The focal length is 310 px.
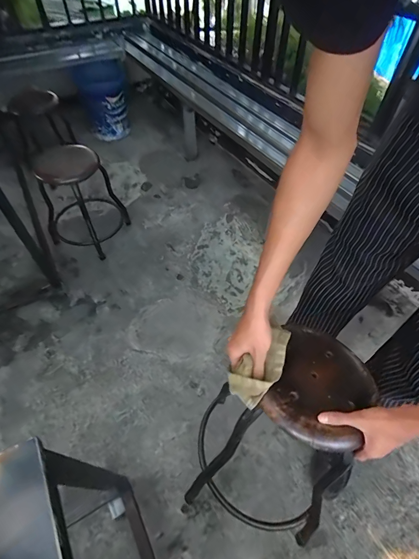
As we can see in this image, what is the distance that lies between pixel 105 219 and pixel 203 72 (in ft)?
3.412

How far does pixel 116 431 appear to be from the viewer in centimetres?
100.4

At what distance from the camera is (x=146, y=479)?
2.963ft

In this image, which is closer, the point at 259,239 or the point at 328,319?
the point at 328,319

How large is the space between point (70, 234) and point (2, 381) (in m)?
0.784

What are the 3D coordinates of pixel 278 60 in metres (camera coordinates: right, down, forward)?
(0.320, -1.017, 1.421)

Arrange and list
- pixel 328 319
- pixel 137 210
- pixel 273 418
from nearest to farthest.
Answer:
pixel 273 418, pixel 328 319, pixel 137 210

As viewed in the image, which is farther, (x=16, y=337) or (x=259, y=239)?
(x=259, y=239)

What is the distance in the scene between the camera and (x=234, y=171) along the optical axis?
188.7 centimetres

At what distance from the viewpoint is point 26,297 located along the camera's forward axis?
118.0 centimetres

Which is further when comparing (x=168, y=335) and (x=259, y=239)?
(x=259, y=239)

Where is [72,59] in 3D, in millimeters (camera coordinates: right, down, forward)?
(-810, -1302, 1803)

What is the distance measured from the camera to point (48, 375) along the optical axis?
3.530 ft

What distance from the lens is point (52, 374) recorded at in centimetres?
107.9

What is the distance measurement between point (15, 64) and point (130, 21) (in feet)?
3.398

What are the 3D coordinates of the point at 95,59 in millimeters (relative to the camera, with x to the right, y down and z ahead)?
(-731, -1410, 1953)

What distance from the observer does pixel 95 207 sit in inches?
61.66

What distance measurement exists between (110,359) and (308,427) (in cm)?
83.0

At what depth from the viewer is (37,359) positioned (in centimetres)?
110.4

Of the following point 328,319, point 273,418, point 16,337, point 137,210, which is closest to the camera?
point 273,418

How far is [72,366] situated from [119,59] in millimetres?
2012

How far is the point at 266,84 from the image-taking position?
4.950 ft

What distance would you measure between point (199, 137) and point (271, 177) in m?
0.626
